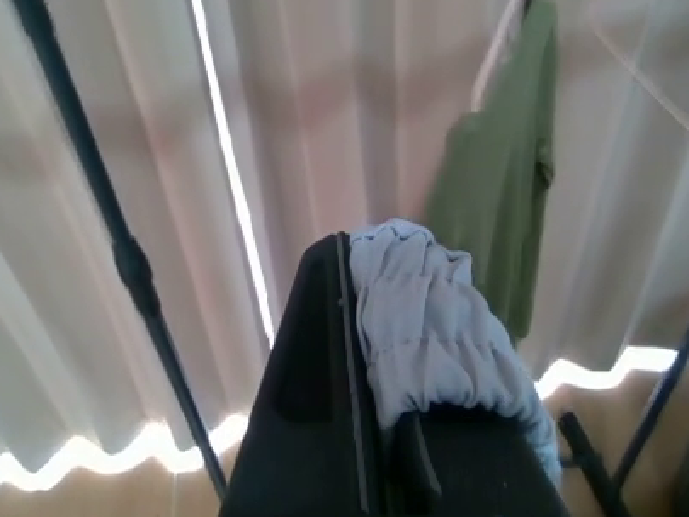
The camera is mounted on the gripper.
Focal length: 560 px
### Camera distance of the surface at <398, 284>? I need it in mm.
105 millimeters.

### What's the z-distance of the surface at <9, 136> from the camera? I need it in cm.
75.8 centimeters.

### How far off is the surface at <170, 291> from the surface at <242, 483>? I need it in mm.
958 millimeters.

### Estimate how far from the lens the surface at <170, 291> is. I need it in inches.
38.8 inches.

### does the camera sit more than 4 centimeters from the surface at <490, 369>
Yes.

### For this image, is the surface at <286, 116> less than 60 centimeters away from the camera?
No.

